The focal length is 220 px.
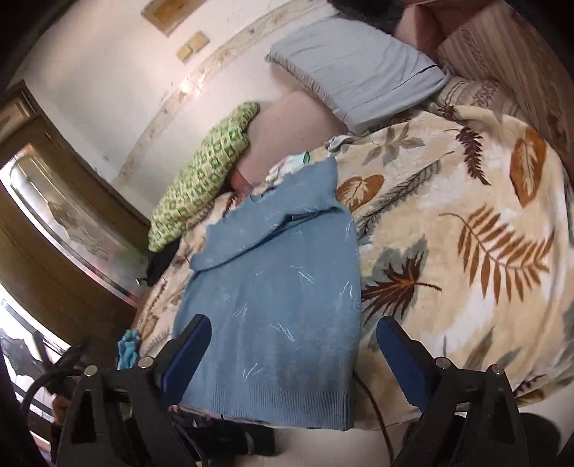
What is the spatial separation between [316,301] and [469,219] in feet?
0.840

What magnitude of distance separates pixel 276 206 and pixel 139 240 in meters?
1.208

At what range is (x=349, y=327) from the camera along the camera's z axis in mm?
259

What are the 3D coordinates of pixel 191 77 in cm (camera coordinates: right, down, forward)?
(-48.2, -84.1, 72.8)

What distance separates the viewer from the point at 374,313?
26.0 centimetres

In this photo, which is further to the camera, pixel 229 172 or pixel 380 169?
pixel 229 172

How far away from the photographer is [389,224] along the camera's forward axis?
1.086 feet

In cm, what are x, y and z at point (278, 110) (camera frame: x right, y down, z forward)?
(-4.5, -51.5, 68.0)

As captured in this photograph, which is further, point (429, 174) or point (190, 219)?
point (190, 219)

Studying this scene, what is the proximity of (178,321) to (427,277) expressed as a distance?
1.770 feet

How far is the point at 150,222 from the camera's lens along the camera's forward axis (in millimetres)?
1337

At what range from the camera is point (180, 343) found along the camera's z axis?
7.9 centimetres

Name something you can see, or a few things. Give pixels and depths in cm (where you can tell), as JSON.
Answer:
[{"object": "grey pillow", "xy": [359, 65]}, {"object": "green checked pillow", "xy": [205, 180], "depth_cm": 74.6}, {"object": "blue knit sweater", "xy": [280, 287], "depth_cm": 37.7}, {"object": "leaf-patterned blanket", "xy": [466, 252], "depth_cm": 21.3}, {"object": "pink cushion", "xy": [287, 126], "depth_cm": 66.5}]

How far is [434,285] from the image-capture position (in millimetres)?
225

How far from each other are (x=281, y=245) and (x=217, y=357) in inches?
10.22

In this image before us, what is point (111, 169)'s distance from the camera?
43.26 inches

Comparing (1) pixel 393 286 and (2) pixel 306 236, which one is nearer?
(1) pixel 393 286

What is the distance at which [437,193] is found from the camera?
0.972 feet
